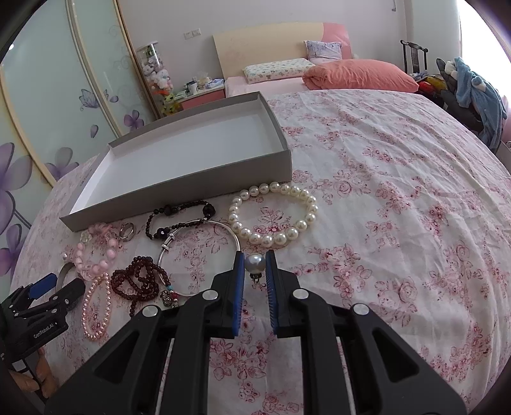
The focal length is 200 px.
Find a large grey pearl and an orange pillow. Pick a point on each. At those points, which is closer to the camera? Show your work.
Large grey pearl: pixel (254, 262), depth ≈ 11.3 cm
Orange pillow: pixel (347, 74), depth ≈ 82.2 cm
Compare the depths: 11.3 < 82.2
Answer: large grey pearl
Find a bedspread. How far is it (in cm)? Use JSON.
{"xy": [410, 237], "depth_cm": 11.9}
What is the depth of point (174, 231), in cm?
16.2
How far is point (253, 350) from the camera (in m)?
0.10
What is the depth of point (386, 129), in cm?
22.1
